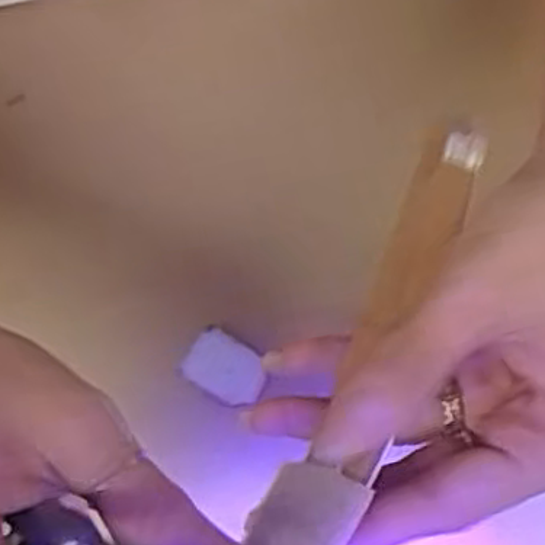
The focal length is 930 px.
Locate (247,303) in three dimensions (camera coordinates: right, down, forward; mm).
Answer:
(-10, 13, 398)

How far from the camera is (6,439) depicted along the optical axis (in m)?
0.234

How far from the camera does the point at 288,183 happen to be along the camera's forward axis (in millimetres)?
402

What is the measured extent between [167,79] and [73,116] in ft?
0.148

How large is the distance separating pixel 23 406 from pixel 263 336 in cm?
16.3

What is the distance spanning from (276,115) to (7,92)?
0.403 ft

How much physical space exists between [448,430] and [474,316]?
0.156 ft

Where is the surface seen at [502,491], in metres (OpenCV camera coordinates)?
(0.059, 0.057, 0.235)

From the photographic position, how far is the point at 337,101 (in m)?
0.397

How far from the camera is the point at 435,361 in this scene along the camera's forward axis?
0.231 m

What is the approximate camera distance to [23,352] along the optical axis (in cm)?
25.3

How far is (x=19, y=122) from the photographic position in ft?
1.404

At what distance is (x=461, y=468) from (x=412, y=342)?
37 millimetres

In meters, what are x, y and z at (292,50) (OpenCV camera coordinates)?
(0.009, -0.097, 0.406)

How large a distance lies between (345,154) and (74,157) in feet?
0.397

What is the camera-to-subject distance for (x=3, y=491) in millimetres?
227

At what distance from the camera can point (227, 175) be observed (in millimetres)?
411

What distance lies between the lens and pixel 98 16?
17.31 inches
